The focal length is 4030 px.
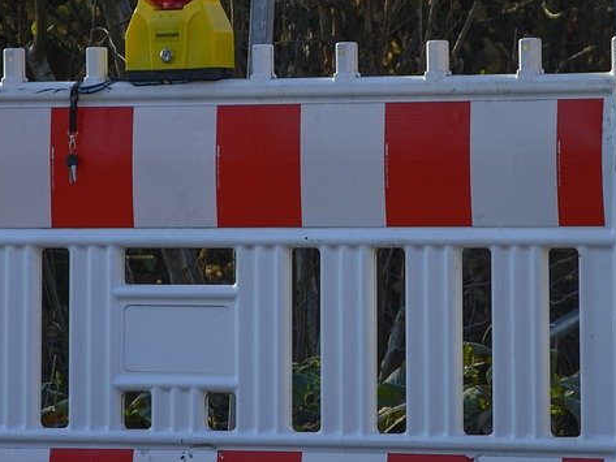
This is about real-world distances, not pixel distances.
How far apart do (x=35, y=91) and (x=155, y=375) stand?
84 cm

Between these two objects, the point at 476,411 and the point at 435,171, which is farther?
the point at 476,411

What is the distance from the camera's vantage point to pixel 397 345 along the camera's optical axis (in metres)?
16.2

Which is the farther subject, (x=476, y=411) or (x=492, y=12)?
(x=492, y=12)

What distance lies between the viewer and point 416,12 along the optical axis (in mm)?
17589

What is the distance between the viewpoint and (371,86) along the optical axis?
10.4 meters

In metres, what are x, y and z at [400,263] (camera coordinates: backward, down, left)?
(-17.43, 0.14, -0.40)

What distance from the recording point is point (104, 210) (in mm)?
10792

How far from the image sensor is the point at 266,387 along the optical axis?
1060 centimetres

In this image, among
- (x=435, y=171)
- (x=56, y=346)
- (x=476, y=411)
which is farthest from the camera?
(x=56, y=346)

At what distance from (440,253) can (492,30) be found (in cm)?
882

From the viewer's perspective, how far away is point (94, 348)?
1079 centimetres

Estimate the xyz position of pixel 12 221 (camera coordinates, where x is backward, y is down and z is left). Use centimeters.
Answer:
(-1088, -2, 80)

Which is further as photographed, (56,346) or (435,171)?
(56,346)

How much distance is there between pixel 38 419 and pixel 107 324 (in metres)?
0.33

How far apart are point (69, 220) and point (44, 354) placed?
25.0 feet

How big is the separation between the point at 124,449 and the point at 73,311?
1.32 ft

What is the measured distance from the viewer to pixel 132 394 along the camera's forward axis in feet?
41.1

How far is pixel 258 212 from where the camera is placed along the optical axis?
10589mm

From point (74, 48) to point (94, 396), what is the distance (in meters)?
9.09

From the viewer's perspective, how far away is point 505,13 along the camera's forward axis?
19.0m

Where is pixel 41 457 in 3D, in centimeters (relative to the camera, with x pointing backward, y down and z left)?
(-1077, 60, 71)

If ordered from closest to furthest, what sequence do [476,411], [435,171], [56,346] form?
[435,171] < [476,411] < [56,346]
